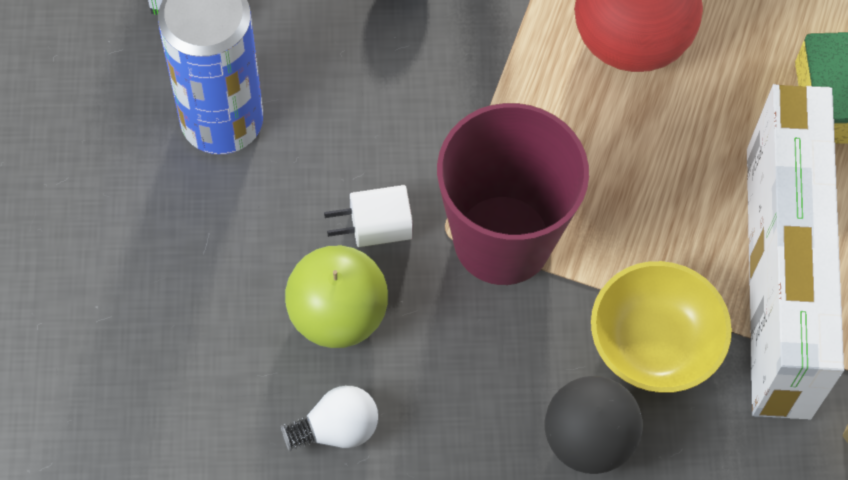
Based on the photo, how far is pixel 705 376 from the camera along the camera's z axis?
3.561 feet

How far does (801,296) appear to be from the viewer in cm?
104.1

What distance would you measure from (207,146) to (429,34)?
6.58 inches

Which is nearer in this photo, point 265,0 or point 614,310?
point 614,310

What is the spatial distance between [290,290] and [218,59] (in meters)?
0.14

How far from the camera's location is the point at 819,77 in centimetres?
115.8

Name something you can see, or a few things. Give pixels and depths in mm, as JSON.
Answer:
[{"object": "cup", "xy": [510, 189], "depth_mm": 1147}, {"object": "ball", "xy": [593, 424], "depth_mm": 1043}]

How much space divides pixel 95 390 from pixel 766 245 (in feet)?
1.34

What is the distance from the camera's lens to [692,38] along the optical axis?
1160 mm

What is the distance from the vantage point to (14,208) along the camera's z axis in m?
1.15

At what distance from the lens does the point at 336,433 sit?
1066 millimetres

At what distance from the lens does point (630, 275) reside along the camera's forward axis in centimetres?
111.4

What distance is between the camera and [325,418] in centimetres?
106.6

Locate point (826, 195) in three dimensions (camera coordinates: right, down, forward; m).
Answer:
(0.233, -0.026, 1.067)

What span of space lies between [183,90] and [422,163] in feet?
0.54

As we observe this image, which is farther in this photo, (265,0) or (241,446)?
(265,0)

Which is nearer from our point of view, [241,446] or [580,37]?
[241,446]

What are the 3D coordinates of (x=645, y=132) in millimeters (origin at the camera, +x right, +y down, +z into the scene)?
(142, -69, 1180)
